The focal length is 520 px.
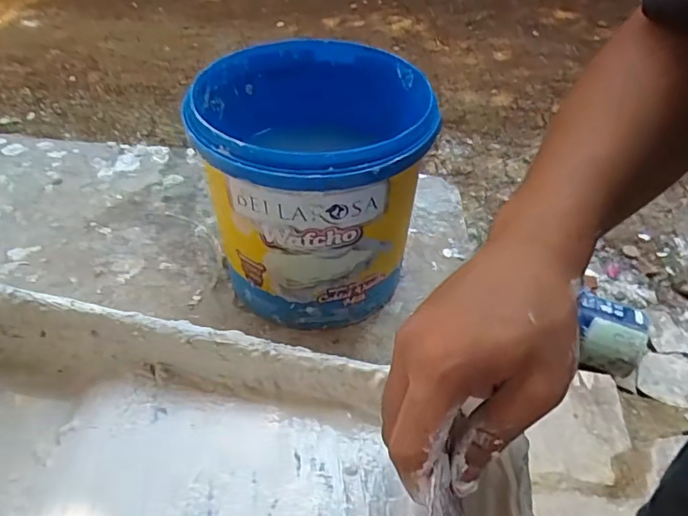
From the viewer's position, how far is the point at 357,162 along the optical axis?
29.0 centimetres

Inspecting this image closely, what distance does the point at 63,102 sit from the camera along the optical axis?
1.933 metres

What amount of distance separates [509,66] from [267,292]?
2.086 metres

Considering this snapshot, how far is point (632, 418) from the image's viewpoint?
3.081 ft

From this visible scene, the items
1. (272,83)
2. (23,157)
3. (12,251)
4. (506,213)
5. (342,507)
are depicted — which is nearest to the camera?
(506,213)

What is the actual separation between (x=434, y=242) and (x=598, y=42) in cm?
233.4

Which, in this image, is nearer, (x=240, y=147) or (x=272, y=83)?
(x=240, y=147)

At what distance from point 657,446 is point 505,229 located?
0.868 metres

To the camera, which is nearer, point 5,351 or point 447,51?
point 5,351

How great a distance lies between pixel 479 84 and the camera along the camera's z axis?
6.629 feet

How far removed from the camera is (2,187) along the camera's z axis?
1.693ft

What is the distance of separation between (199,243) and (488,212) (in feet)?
3.951

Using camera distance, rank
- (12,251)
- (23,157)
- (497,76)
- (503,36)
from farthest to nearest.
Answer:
(503,36)
(497,76)
(23,157)
(12,251)

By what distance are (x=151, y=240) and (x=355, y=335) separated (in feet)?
0.689

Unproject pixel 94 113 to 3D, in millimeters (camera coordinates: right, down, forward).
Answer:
(-919, -530, 1900)

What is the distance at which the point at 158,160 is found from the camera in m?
0.555

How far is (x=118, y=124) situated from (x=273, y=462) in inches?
72.09

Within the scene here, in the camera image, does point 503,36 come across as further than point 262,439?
Yes

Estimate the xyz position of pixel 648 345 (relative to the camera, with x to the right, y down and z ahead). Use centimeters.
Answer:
(67.9, 19.6, 116.7)

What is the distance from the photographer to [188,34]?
2.330 metres

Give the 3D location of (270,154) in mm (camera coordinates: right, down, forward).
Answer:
(-40, -57, 286)

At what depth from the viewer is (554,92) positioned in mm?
2038

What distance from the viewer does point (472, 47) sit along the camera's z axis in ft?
7.160
